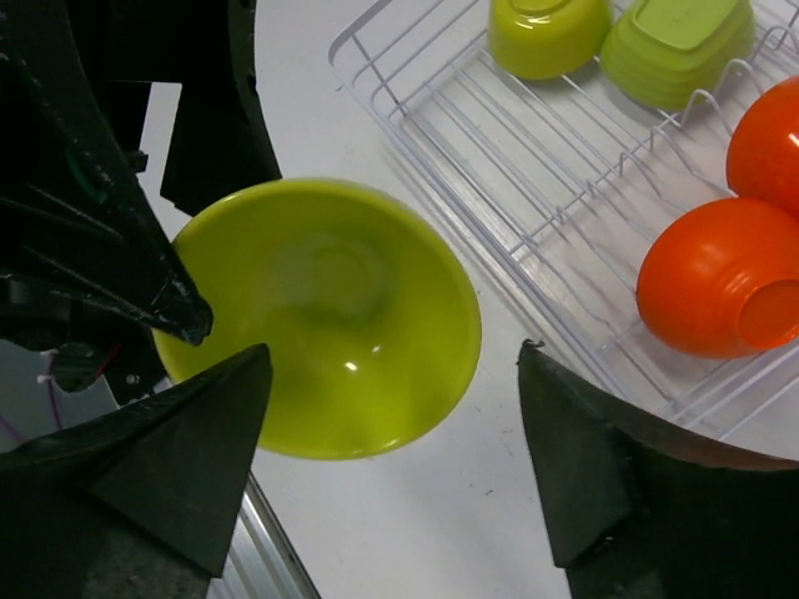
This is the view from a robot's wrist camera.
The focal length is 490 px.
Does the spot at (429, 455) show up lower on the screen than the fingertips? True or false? True
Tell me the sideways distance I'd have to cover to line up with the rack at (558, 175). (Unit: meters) 0.138 to the right
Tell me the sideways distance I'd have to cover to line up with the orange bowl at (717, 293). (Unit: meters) 0.186 to the right
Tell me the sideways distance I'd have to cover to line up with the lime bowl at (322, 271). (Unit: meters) 0.028 to the left
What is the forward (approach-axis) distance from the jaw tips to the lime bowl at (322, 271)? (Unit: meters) 0.046
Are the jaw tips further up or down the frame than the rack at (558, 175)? Down
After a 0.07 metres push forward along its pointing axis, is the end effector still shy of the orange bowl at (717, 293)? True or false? True
